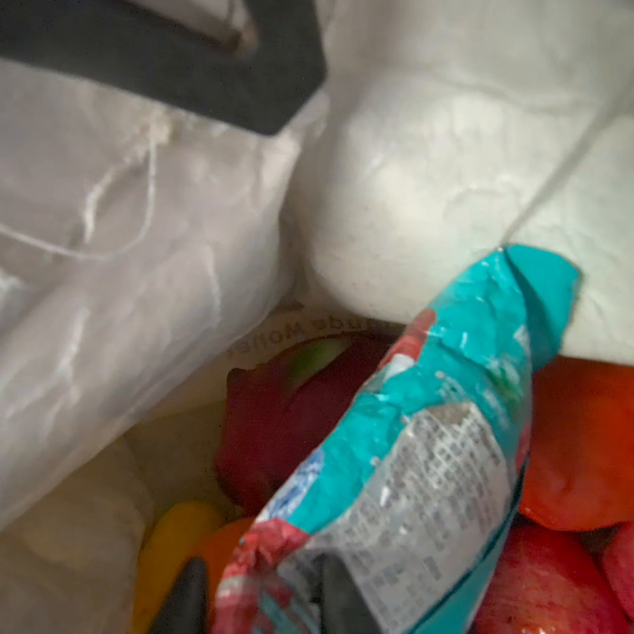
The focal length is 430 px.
**Question:** Turn the photo upside down with a half-turn. Is the yellow fruit at <174, 540> then to the left or right of the orange-red fruit at <607, 433>?
**Answer:** right

**Question:** If the robot exchanged the positions of the orange-red fruit at <607, 433> and the yellow fruit at <174, 540>, would the yellow fruit at <174, 540> appear on the left or right of the orange-red fruit at <607, 433>?
**Answer:** right

**Question:** If y coordinates were measured upward from the bottom edge of the photo, which of the dragon fruit at <278, 421> or the yellow fruit at <174, 540> would have the smaller y?
**Answer:** the yellow fruit

**Question:** If y increases upward from the bottom of the image, is the y of the yellow fruit at <174, 540> minus the y of the dragon fruit at <278, 421> negative or positive?
**Answer:** negative

